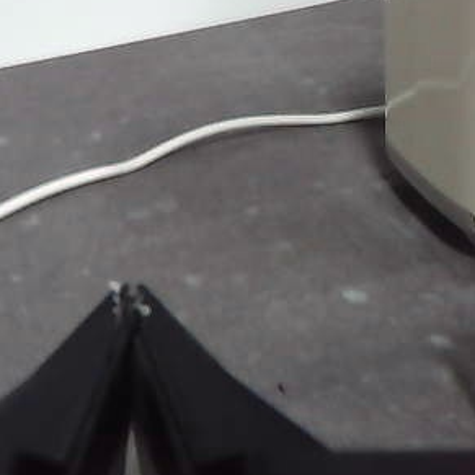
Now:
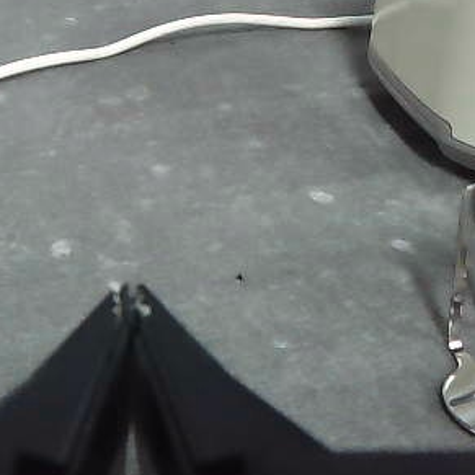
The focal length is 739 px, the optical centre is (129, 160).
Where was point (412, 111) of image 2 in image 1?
[434, 202]
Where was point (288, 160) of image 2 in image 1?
[318, 261]
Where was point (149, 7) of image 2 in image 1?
[170, 117]
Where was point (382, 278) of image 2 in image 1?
[424, 377]
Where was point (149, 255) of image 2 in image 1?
hidden
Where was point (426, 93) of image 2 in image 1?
[446, 184]
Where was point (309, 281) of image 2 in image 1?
[350, 386]
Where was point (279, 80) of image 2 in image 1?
[302, 179]
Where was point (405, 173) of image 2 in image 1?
[436, 265]
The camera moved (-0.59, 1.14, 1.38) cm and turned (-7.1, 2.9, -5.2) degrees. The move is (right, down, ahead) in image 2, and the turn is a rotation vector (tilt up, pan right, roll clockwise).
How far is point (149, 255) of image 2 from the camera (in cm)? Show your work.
In image 1: hidden, so can't triangulate
Depth: about 32.1 cm
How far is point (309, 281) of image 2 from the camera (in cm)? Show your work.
In image 1: (350, 386)
Lens distortion: small
Corrected for the turn = (350, 386) rotated by (7.1, -2.9, 5.2) degrees = (287, 303)
Parallax in x = 287 - 309 = -22 px
Pixels from centre = 287 - 129 = 158 px
Depth = (focal length * move right - pixels from centre * move ahead) / parallax = (739 * (-0.59) - 158 * 1.38) / (-22) = (-436.01 - 218.04) / (-22) = -654.05 / (-22) = 29.7 cm
